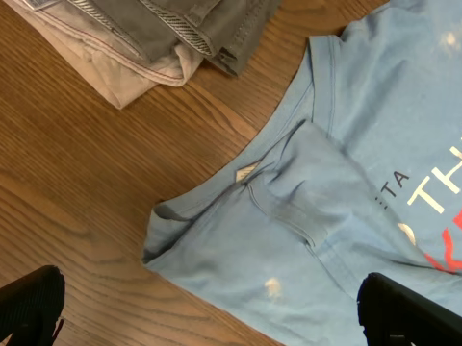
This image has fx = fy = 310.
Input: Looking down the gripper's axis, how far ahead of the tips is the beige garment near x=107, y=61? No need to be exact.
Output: 19 centimetres
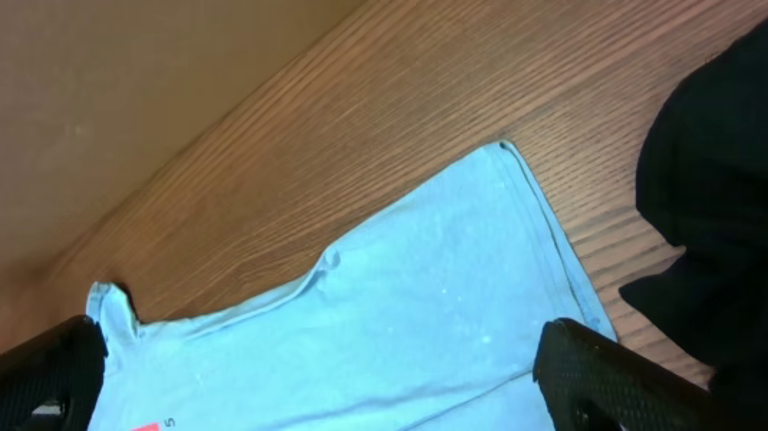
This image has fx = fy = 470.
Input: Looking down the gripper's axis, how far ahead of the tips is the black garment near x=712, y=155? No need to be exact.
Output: 18 centimetres
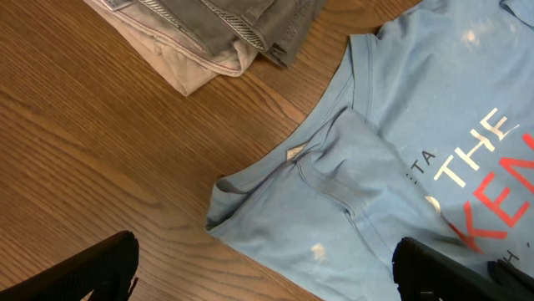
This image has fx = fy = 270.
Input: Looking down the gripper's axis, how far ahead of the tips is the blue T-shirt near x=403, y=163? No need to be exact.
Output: 17 centimetres
